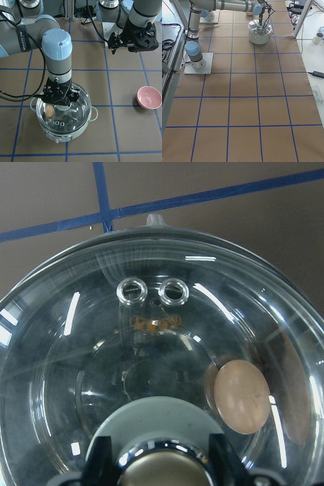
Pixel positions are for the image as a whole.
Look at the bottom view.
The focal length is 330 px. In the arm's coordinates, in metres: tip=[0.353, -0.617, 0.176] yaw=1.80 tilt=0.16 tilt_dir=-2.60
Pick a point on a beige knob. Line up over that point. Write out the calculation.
Beige knob: at (162, 477)
Spot straight below the gripper: (159, 452)
Gap right in the image ≈ 0.000 m
Gap up in the image ≈ 0.000 m
Image right, in the arm's axes = (cos(yaw), sin(yaw)) = (cos(1.80), sin(1.80)) = (-0.227, 0.974)
Image up, in the arm's axes = (-sin(yaw), cos(yaw)) = (-0.974, -0.227)
Move = gap right · image right + gap up · image up = 0.000 · (-0.227, 0.974) + 0.000 · (-0.974, -0.227) = (0.000, 0.000) m
Target = tip + move = (0.353, -0.617) + (0.000, 0.000) = (0.353, -0.617) m
Distance to move = √(0.000² + 0.000²) = 0.000 m
Lined up to begin with (within 0.02 m)? 0.000 < 0.02, so yes
